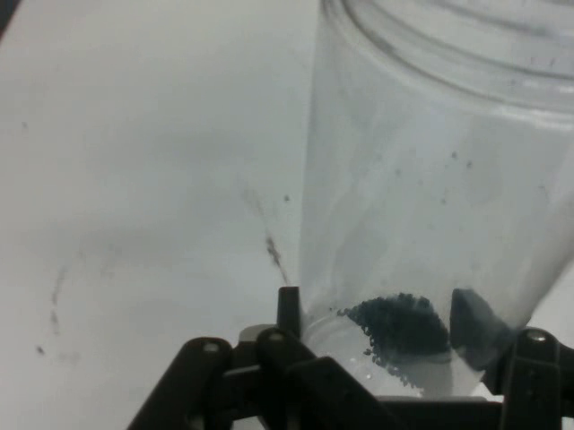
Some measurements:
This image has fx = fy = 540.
**Check: the surface at (289, 125) nearer than 29cm to camera?
A. No
B. Yes**
A

**Check: the surface at (160, 35) nearer than 20cm to camera?
A. No
B. Yes**
A

**Check: the surface at (102, 98) nearer than 60cm to camera?
A. Yes
B. No**
A

